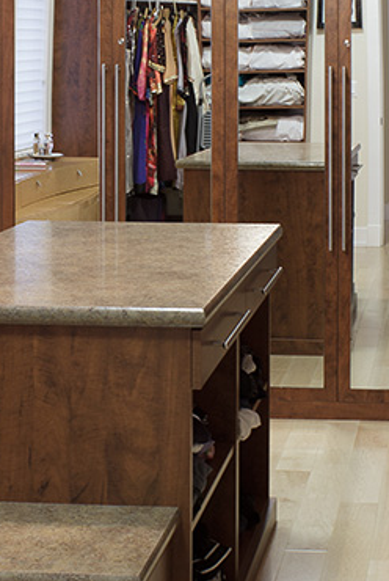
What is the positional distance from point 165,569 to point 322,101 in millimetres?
2975

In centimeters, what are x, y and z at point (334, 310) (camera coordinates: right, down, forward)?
(54, 7, 539)

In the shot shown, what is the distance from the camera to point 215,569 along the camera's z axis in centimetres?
314

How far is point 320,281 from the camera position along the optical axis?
5.36 m

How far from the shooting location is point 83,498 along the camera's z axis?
105 inches

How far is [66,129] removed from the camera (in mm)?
5236

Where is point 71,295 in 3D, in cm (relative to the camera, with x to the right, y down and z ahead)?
(-24, 1, 272)

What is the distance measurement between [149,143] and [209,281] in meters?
2.42

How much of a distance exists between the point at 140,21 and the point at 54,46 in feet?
1.12

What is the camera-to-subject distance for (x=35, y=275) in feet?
9.87

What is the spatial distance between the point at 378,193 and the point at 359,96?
38 cm

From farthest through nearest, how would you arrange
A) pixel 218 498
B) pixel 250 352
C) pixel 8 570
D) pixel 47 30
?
pixel 47 30
pixel 250 352
pixel 218 498
pixel 8 570

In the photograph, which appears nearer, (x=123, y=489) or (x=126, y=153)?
(x=123, y=489)

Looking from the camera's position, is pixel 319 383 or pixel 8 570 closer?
pixel 8 570

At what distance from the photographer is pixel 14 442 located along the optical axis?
267 cm

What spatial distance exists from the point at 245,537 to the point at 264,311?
0.66 meters

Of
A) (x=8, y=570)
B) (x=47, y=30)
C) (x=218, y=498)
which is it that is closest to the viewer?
(x=8, y=570)

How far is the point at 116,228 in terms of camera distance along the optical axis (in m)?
4.04

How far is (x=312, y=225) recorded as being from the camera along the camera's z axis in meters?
5.35

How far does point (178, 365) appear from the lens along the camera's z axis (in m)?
2.61

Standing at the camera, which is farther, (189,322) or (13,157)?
(13,157)

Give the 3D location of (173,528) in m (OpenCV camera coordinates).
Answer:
(-0.04, 0.44, 2.61)

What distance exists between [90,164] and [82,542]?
2.95m
